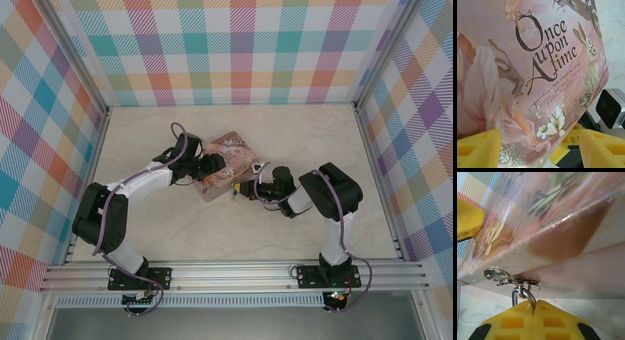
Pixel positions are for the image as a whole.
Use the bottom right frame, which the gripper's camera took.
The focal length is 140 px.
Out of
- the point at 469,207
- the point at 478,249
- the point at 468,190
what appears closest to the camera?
the point at 478,249

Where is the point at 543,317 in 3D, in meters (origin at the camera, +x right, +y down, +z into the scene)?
(0.001, 0.032, 0.071)

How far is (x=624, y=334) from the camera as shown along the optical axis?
87 millimetres

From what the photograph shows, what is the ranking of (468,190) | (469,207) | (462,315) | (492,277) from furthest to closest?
(468,190)
(462,315)
(469,207)
(492,277)

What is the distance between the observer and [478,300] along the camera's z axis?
311mm

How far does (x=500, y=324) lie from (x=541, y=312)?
2.2 centimetres

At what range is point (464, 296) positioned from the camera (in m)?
0.438

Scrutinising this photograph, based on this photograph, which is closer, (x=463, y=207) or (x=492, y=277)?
(x=492, y=277)

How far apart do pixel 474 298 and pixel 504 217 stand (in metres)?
0.327

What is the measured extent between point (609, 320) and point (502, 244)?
0.087 m

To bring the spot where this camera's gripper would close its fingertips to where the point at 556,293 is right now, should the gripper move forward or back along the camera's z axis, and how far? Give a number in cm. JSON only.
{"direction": "forward", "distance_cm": 2.3}

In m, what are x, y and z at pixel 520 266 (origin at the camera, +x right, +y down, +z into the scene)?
(-0.010, 0.005, 0.065)

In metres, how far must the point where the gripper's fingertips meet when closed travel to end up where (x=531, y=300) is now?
0.010

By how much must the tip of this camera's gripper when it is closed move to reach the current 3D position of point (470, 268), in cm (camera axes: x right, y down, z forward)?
(-4.5, -2.6, 0.1)

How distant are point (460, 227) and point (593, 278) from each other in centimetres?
13.2

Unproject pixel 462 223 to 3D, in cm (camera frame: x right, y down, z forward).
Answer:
(-8.0, -3.3, 13.4)

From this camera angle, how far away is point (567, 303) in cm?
12.6

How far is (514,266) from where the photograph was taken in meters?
0.066

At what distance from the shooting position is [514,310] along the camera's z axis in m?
0.076

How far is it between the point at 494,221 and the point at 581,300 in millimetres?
94

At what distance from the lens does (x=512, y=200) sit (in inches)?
3.43

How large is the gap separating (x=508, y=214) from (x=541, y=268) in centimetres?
3.7

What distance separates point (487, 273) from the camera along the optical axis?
0.077m

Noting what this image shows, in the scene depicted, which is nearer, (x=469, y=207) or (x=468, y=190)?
(x=469, y=207)

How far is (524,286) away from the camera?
0.094 meters

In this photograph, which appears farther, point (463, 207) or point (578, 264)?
point (463, 207)

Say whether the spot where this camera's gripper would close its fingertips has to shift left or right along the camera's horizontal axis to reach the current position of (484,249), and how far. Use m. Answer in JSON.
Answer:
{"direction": "left", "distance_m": 0.031}
